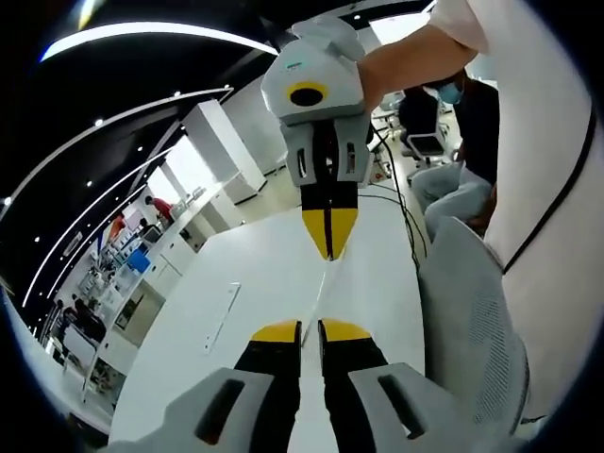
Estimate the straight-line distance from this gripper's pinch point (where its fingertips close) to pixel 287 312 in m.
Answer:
0.41

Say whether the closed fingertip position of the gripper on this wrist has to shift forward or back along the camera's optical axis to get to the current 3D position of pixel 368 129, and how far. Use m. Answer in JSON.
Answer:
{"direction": "forward", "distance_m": 0.028}

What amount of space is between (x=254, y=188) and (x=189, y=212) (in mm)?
1662

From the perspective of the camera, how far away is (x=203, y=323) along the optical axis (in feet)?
1.95

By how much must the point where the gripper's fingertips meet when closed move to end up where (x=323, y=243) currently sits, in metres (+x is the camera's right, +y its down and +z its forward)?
(0.017, -0.037, 0.052)

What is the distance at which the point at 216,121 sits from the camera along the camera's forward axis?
11.714 ft

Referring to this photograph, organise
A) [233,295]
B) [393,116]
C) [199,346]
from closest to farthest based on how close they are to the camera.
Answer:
[199,346]
[233,295]
[393,116]

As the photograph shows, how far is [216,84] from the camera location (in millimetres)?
3289

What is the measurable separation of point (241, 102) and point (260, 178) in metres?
2.11

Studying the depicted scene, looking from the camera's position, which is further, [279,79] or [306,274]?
[306,274]

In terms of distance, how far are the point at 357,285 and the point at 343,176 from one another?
359mm

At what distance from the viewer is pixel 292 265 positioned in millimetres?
638

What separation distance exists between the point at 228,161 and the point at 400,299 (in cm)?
429.7

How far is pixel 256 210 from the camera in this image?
3526 millimetres

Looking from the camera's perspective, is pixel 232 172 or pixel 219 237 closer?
pixel 219 237

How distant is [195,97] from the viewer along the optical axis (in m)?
3.16

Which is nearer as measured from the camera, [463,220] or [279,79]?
[279,79]

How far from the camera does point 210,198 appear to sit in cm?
293.5

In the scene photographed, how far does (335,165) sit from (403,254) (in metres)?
0.38

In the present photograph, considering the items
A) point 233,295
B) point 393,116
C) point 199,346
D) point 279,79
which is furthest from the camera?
point 393,116

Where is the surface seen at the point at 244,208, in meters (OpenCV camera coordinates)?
(-1.308, -0.417, 4.034)

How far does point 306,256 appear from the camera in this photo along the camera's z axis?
0.64 metres

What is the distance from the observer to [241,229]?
108.9 cm

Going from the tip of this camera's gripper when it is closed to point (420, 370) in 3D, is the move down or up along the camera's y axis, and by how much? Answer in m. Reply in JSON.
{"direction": "down", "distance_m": 0.194}

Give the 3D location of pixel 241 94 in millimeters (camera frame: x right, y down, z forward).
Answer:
(-1647, -3309, 3965)

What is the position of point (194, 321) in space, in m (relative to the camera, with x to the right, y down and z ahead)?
(-0.434, 0.360, 0.620)

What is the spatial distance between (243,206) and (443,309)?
4.29m
